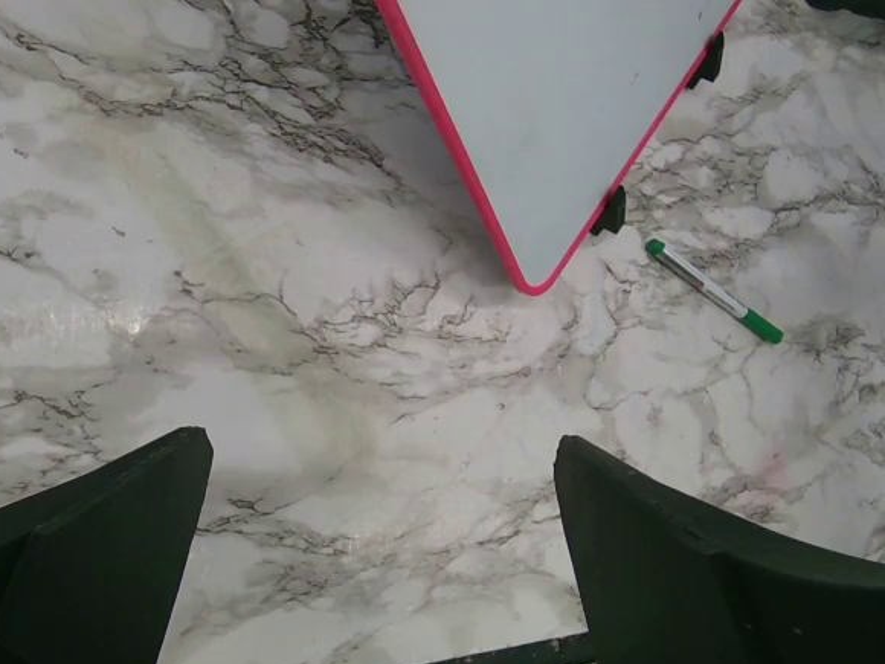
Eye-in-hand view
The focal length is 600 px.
### teleop check: sideways distance from claw to the marker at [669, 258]?
The lateral shift required before the jaws line up with the marker is 7.8 in right.

### Left/right offset of the whiteboard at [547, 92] with respect to the end effector?
Lining my fingers up with the whiteboard takes a sideways move of 3.2 in right.

### How far is it, along the gripper's heading, from the fingertips to the marker?
The forward offset of the marker from the gripper's fingertips along the tool axis is 10.1 in.

### How far to go forward till I'm level with the whiteboard?
Counting only the direction the gripper points, the whiteboard is ahead of the jaw tips by 8.8 in.

